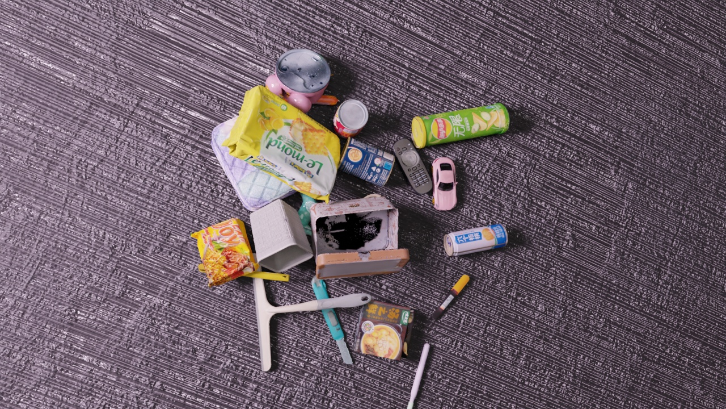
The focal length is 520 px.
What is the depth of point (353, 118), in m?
1.09
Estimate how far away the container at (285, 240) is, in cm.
105.5
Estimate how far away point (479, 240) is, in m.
1.15
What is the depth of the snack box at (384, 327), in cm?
112.1
